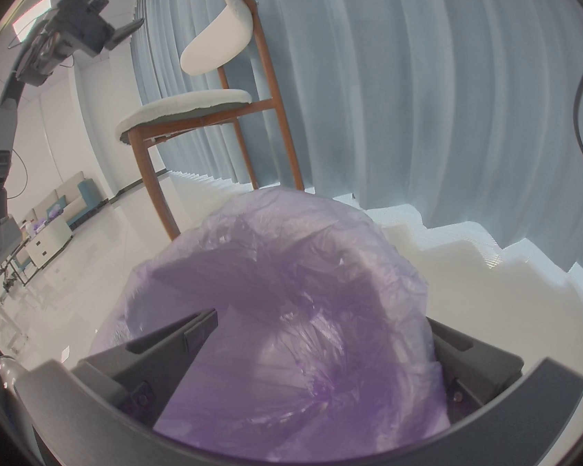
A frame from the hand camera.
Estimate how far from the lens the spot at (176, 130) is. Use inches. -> The spot at (176, 130) sits about 14.1 inches away.
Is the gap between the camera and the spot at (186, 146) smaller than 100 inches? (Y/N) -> Y
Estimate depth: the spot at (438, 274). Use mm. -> 324 millimetres or so.
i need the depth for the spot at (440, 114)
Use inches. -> Approximately 9.4 inches.
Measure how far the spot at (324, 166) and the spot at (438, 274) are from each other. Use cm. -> About 45.6 centimetres.
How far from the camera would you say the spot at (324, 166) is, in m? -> Roughly 0.562 metres from the viewpoint.
